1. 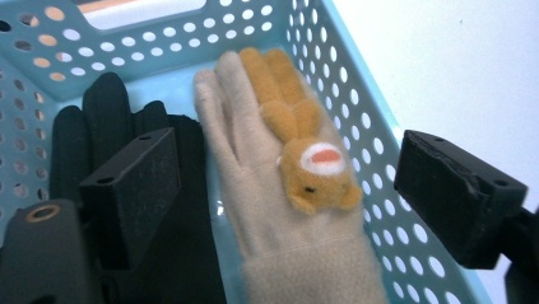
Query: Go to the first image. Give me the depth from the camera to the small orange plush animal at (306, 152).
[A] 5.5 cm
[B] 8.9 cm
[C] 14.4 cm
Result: [C] 14.4 cm
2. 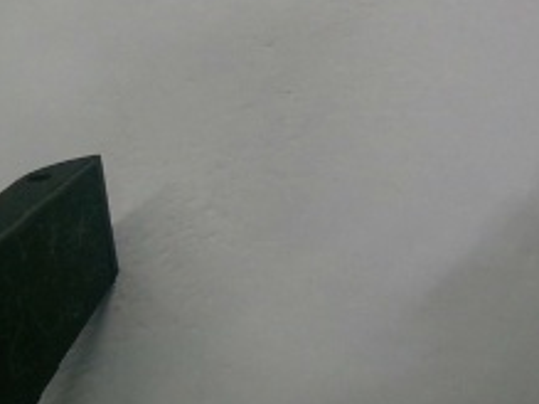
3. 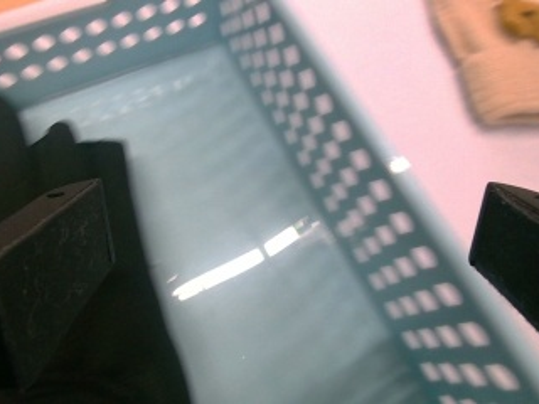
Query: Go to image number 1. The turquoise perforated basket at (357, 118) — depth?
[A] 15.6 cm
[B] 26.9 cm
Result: [A] 15.6 cm
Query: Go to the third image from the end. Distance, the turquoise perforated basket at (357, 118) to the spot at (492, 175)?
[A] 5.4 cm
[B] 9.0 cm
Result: [B] 9.0 cm
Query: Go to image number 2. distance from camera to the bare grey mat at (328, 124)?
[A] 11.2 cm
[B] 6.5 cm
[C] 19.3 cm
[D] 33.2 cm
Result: [A] 11.2 cm
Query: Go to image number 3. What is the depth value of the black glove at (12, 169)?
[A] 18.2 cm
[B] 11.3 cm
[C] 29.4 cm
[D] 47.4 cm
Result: [A] 18.2 cm
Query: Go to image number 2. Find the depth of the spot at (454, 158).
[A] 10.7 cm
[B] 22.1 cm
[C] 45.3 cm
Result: [A] 10.7 cm
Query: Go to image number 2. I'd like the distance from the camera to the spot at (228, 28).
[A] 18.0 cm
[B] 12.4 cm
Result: [B] 12.4 cm
